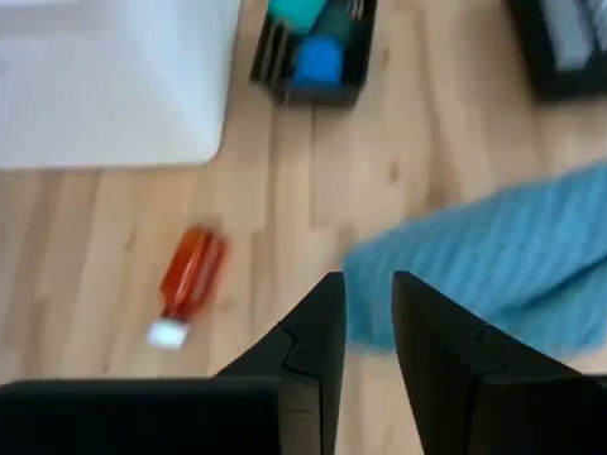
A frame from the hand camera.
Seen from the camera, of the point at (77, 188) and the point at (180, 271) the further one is the point at (77, 188).
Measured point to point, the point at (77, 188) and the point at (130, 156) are 7.2 cm apart.
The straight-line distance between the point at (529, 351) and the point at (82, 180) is 48.5 cm.
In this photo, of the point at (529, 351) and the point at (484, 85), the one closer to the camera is the point at (529, 351).
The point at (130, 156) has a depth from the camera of 43.8 cm.
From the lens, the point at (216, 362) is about 36.6 cm away.
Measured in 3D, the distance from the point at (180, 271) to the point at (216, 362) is 8.5 cm.
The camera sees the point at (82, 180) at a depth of 45.9 cm.
